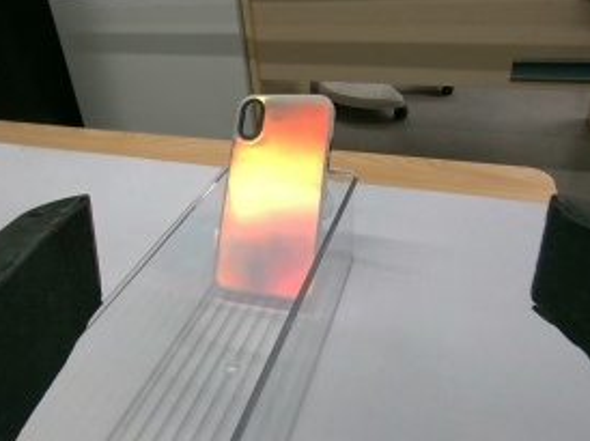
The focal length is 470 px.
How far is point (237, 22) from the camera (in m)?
1.493
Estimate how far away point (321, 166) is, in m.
0.325
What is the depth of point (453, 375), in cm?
26.6
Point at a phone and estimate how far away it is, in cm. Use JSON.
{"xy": [285, 123], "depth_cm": 33.8}
